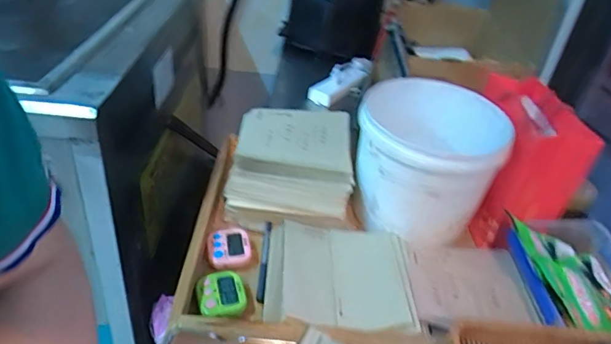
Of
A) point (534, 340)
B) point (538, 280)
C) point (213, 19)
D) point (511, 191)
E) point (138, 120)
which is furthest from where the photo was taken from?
point (213, 19)

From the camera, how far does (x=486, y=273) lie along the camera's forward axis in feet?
2.296

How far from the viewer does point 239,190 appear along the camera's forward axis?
67.6 cm

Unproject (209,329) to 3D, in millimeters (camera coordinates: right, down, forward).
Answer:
(-106, 174, 519)

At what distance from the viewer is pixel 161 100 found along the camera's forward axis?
1.071m

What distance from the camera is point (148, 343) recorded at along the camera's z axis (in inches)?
42.59

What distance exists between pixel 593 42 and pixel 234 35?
49.32 inches

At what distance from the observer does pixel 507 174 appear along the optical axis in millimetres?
658

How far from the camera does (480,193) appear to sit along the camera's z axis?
0.645 metres

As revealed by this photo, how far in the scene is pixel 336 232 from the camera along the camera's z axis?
691 mm

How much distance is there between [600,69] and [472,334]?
2.001 ft

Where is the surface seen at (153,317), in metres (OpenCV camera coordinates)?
(-0.350, 0.336, 1.084)

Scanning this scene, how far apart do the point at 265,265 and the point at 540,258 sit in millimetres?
368

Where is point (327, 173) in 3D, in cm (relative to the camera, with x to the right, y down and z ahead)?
(3.2, 0.2, 69.5)

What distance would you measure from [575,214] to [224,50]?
1387 mm

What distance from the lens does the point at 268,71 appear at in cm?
167.9

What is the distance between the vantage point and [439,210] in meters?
0.663

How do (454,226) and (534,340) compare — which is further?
(454,226)

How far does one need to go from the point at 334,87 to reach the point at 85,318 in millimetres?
893

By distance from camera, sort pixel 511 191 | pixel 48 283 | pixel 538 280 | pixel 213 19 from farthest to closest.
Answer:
pixel 213 19
pixel 511 191
pixel 538 280
pixel 48 283

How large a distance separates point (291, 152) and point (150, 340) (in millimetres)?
615

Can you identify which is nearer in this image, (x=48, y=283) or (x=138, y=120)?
(x=48, y=283)

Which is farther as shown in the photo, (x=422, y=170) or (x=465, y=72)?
(x=465, y=72)
